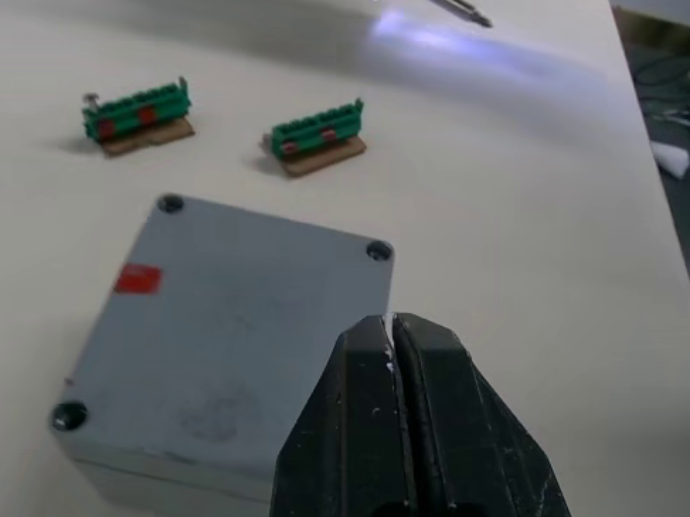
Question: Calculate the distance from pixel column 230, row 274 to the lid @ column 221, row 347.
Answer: roughly 24 millimetres

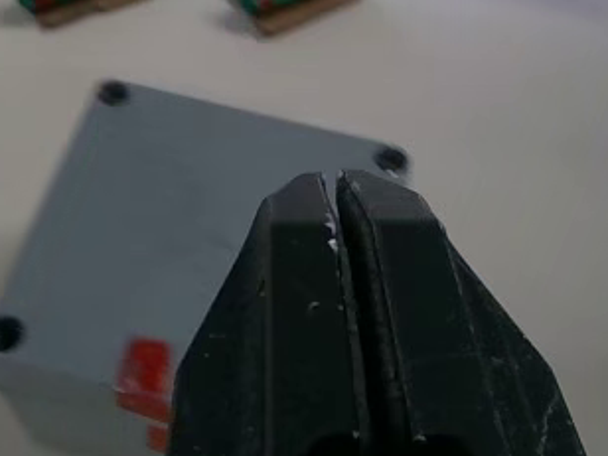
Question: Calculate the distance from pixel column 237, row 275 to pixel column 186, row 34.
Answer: roughly 223 millimetres

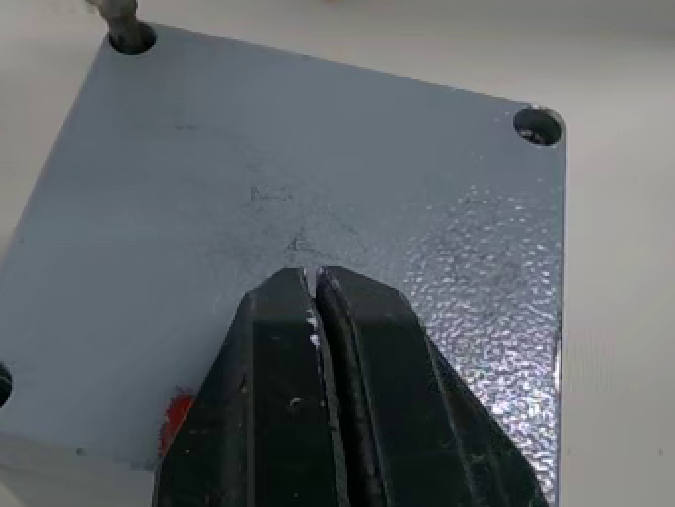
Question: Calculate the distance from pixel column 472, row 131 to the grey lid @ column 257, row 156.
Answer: roughly 34 millimetres

